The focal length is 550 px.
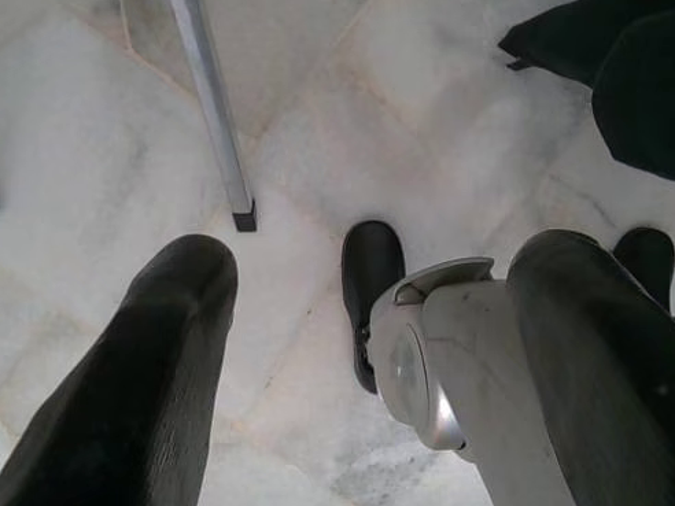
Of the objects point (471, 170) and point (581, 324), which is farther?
point (471, 170)

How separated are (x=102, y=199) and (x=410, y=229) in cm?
34.9

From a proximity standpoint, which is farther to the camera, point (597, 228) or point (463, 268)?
point (597, 228)

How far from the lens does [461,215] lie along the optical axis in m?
0.627

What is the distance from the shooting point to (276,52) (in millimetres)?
599

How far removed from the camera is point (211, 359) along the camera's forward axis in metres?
0.085

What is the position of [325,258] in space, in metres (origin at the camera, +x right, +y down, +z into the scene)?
(-0.013, 0.007, 0.625)

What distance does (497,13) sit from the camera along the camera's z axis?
0.602 meters

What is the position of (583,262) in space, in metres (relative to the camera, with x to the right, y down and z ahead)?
(0.039, 0.002, 0.088)

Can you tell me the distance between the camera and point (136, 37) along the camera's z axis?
23.23 inches

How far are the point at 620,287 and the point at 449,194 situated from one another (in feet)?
1.822

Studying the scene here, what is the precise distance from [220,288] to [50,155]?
605 millimetres

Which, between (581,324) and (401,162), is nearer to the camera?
(581,324)

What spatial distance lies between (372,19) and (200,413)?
0.593m

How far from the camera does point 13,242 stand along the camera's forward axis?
24.16 inches

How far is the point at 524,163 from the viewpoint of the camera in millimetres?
621

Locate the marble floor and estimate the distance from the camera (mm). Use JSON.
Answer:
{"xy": [55, 165], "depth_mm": 605}

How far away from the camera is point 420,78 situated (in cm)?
60.8
